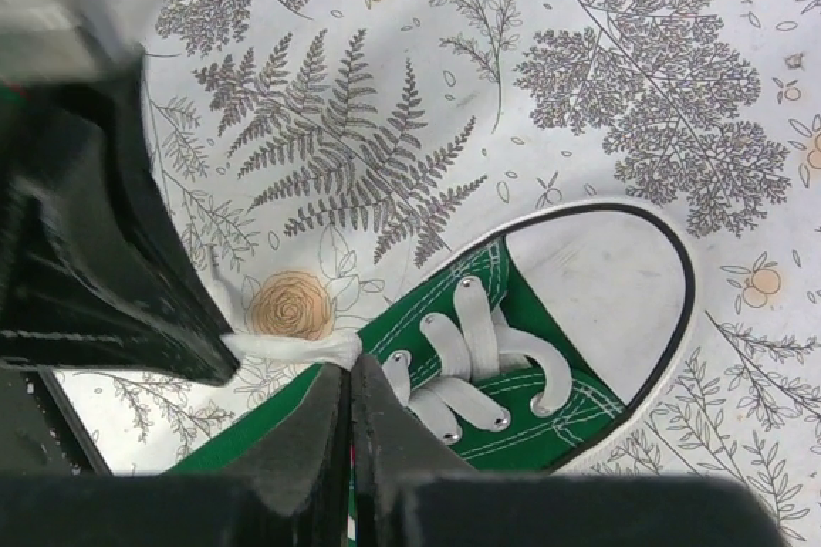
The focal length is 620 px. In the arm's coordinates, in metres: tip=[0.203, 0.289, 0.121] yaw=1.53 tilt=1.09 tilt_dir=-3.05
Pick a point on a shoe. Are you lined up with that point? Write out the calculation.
Shoe: pixel (527, 348)
Going straight down, the gripper lands at: (422, 388)
Offset right in the image: about 0.043 m
Offset up in the image: about 0.011 m
Image right, in the arm's axes = (cos(yaw), sin(yaw)) = (cos(1.53), sin(1.53)) = (0.041, 0.999)
Image up, in the arm's axes = (-sin(yaw), cos(yaw)) = (-0.999, 0.041)
Move = offset right * image right + offset up * image up = 0.043 * (0.041, 0.999) + 0.011 * (-0.999, 0.041) = (-0.009, 0.043) m
New position = tip + move = (0.203, 0.289) + (-0.009, 0.043) = (0.194, 0.332) m
Length of the move = sqrt((-0.009)^2 + 0.043^2) = 0.044 m
Lined up (within 0.02 m)? 0.044 >= 0.02, so no
